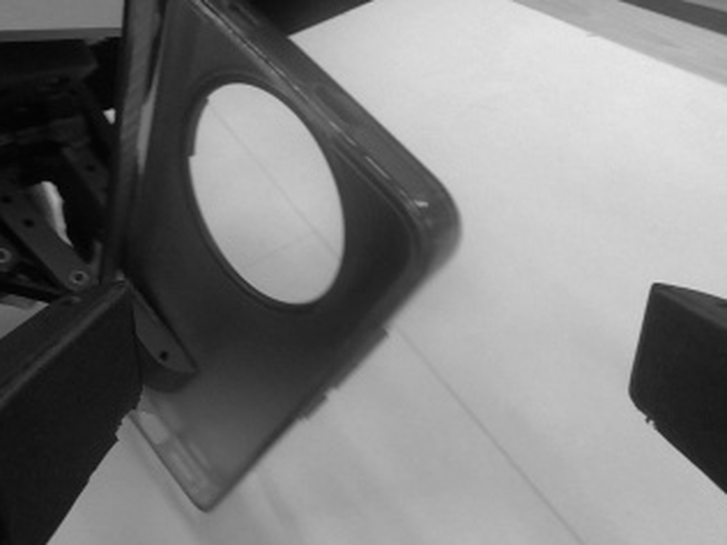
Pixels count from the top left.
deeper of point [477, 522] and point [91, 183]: point [477, 522]
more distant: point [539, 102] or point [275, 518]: point [539, 102]
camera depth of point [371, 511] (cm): 21
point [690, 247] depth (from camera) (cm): 28
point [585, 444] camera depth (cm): 22
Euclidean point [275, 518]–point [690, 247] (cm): 26
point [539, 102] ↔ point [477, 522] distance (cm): 30
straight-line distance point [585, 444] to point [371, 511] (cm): 10
